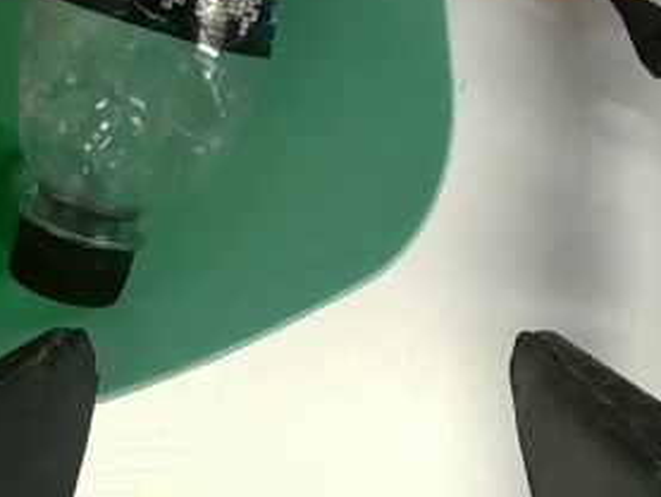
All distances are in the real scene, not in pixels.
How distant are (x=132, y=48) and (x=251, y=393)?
1.005 ft

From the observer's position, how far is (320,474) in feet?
1.699

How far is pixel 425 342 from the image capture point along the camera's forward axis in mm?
582

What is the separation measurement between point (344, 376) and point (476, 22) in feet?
0.884

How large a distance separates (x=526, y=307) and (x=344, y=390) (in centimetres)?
18.0

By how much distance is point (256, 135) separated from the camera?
9.80 inches

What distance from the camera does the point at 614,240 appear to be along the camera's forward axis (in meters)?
0.734

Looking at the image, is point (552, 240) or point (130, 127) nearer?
point (130, 127)

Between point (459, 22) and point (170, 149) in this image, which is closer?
point (170, 149)

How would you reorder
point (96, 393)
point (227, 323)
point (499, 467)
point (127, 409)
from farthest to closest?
1. point (499, 467)
2. point (127, 409)
3. point (227, 323)
4. point (96, 393)

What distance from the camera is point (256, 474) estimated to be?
48.9cm

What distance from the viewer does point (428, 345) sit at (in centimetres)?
58.3

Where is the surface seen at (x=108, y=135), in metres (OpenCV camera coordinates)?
(-0.052, -0.027, 0.219)

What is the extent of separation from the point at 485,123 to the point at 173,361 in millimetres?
490

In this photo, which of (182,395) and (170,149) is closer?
(170,149)

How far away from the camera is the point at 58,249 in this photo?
22.9 cm

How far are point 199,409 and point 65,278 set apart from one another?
251mm

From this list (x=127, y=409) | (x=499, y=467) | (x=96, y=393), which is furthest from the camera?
(x=499, y=467)

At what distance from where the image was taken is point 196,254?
0.239m

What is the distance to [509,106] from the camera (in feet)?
2.167

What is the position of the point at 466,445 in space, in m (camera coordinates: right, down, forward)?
(0.087, 0.126, 0.599)

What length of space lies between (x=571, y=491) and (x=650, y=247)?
2.284 feet

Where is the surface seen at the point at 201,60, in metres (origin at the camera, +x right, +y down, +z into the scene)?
(-0.030, -0.043, 0.215)
